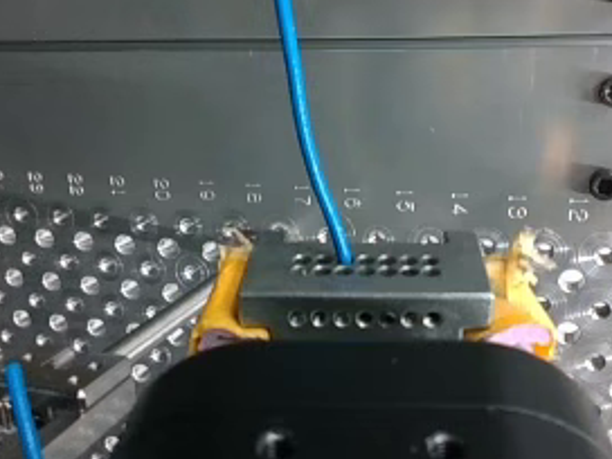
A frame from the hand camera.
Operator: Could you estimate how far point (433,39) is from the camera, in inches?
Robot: About 8.8 in
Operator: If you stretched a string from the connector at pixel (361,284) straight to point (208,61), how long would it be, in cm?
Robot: About 16.0 cm
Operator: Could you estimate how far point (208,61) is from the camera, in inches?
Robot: About 10.0 in
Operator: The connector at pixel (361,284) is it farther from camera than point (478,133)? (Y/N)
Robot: N
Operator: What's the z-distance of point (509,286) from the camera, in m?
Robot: About 0.124 m
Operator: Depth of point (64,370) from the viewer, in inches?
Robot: About 6.5 in
